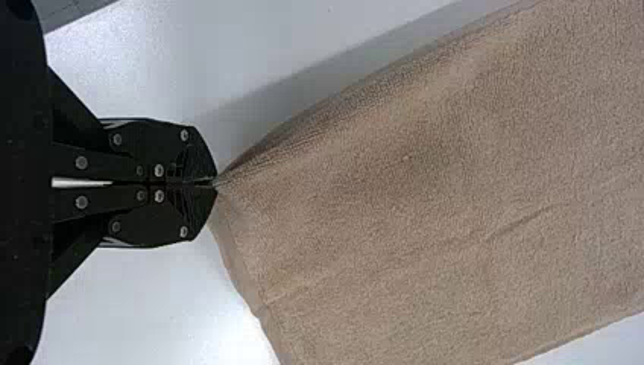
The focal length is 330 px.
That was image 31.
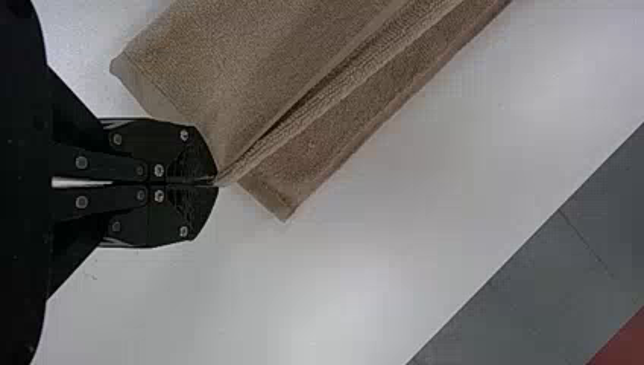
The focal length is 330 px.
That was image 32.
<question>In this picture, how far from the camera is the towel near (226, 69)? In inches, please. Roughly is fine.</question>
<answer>9</answer>
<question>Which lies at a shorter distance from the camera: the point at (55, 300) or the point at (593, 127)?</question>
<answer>point at (55, 300)</answer>
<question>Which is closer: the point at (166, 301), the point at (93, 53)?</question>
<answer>point at (93, 53)</answer>
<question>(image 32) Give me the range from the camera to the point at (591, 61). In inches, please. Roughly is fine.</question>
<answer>12</answer>
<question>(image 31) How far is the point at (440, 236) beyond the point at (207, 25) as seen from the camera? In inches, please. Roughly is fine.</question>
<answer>2</answer>
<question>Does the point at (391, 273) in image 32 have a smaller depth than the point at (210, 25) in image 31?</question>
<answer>No</answer>
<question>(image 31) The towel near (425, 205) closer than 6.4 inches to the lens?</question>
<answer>No</answer>
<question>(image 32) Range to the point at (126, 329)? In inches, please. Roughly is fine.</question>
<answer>11</answer>
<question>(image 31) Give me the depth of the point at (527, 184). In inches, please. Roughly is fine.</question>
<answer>11</answer>
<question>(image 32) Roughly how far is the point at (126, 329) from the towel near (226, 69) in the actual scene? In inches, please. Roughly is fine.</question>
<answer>9</answer>
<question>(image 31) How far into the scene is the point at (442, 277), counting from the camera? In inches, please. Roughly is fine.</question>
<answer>12</answer>
